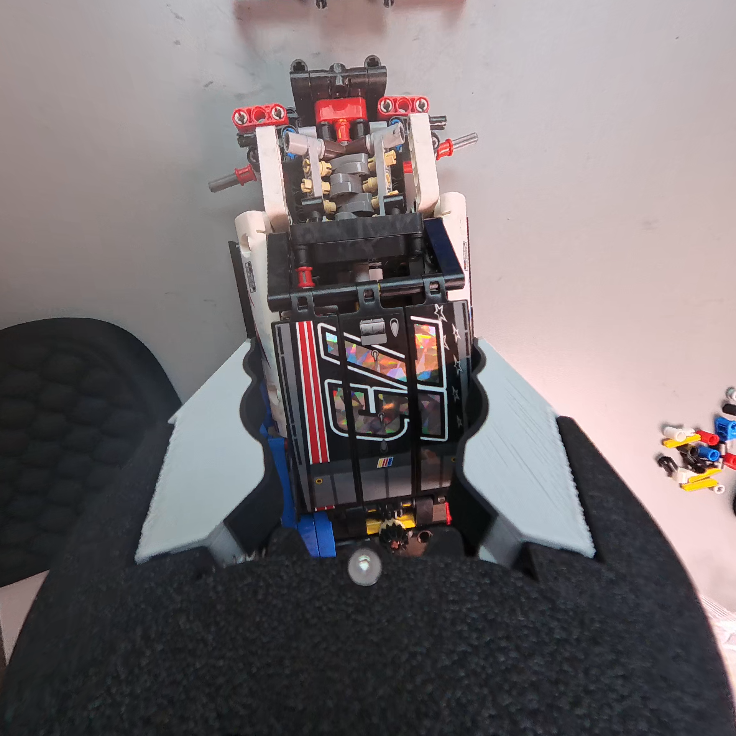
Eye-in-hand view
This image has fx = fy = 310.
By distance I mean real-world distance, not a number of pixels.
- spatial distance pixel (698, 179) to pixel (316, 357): 0.248 metres.
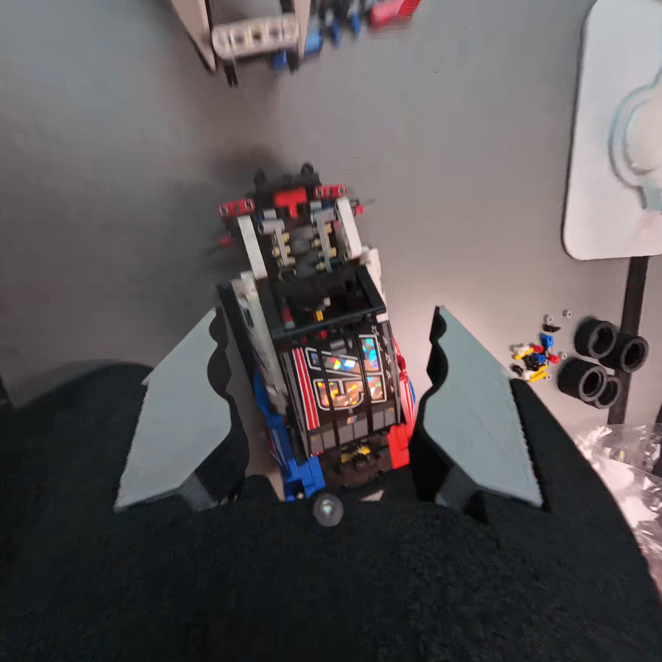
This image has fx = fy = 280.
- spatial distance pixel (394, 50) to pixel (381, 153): 0.072 metres.
